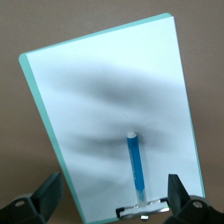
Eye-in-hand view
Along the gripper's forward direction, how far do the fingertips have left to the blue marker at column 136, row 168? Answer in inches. 4.6 in or so.
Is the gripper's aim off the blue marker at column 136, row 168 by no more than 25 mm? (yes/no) no
